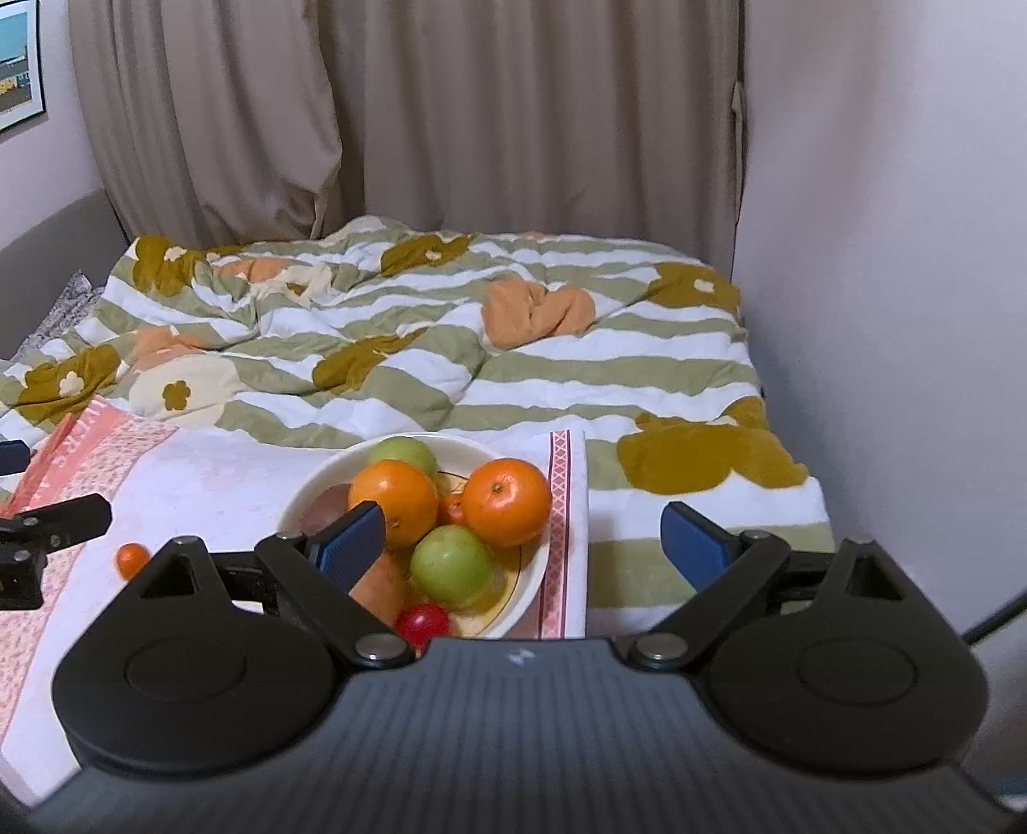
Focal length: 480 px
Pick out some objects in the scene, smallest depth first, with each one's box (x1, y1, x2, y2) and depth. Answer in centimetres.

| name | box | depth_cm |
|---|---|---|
| red fruit | [395, 603, 451, 652] | 26.1 |
| green apple | [410, 525, 495, 610] | 27.8 |
| orange cherry tomato | [116, 543, 151, 581] | 28.3 |
| orange fruit | [348, 459, 438, 548] | 28.8 |
| orange fruit | [461, 458, 551, 547] | 28.9 |
| orange cherry tomato | [438, 493, 466, 526] | 32.6 |
| green apple | [368, 436, 438, 480] | 34.6 |
| white bowl | [277, 433, 549, 639] | 38.0 |
| striped floral blanket | [0, 217, 832, 633] | 92.3 |
| beige curtain | [71, 0, 739, 271] | 106.0 |

